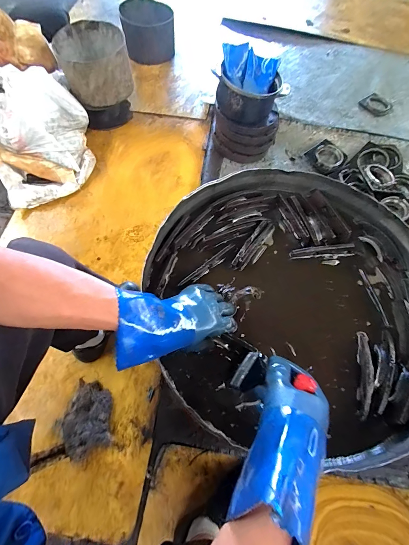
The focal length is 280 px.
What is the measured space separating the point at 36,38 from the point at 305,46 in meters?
1.45

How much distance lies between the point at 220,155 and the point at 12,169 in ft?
2.70

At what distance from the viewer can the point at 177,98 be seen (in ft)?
4.62

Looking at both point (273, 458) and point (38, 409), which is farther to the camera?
point (38, 409)

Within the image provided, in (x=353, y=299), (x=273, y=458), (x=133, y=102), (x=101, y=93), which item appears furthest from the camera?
(x=133, y=102)

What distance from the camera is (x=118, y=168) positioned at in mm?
1207

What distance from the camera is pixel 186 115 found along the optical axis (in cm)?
135.7

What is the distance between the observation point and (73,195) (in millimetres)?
1116

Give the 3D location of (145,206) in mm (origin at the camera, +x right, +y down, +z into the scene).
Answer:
(-241, -268, 1122)

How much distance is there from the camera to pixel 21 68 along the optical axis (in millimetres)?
1044

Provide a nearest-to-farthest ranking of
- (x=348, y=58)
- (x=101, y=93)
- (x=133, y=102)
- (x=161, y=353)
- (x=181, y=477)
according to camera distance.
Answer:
1. (x=161, y=353)
2. (x=181, y=477)
3. (x=101, y=93)
4. (x=133, y=102)
5. (x=348, y=58)

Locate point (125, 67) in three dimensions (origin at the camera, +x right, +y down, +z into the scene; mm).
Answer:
(-322, -840, 1126)

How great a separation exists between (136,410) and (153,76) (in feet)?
5.39

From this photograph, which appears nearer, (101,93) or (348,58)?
(101,93)

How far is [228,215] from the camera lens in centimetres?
64.9

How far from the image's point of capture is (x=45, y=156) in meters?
1.07

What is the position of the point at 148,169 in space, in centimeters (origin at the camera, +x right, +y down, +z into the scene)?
(-24.6, -45.5, 121.2)

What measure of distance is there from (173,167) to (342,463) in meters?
1.14

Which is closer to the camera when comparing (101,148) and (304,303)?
(304,303)

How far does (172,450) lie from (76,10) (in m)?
2.46

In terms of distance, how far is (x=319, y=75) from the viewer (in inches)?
61.06

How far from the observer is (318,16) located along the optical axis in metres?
1.80

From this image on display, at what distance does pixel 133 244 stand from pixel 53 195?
1.278 ft
